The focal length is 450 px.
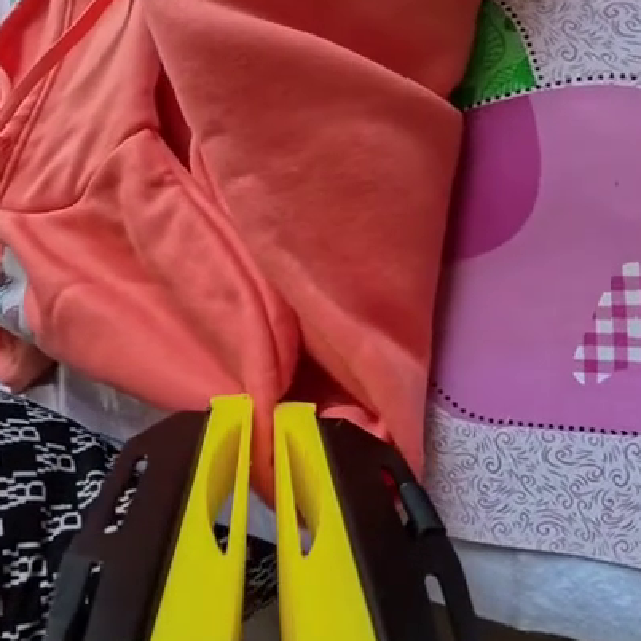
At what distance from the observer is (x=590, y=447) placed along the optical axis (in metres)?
0.178

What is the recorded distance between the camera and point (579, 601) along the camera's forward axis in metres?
0.178

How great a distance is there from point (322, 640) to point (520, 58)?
0.230 metres

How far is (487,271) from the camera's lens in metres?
0.205

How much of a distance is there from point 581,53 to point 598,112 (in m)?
0.028

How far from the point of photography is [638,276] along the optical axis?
0.163m

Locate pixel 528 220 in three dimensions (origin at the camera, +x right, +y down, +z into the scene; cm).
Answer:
(9.3, -4.6, 19.1)

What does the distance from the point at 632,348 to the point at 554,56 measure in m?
0.129

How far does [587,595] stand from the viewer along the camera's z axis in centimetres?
17.5

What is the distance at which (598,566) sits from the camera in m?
0.173

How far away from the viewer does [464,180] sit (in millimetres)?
207

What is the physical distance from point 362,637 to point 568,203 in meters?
0.186

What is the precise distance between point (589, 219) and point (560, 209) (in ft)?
0.043

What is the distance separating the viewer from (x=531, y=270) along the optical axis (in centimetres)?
19.2

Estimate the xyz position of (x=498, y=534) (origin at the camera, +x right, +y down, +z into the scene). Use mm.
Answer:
(94, 104, 202)

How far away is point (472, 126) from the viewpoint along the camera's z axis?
0.201 m

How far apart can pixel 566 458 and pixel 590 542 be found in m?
0.044

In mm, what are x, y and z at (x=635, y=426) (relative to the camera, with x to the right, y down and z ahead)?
(137, 39, 165)
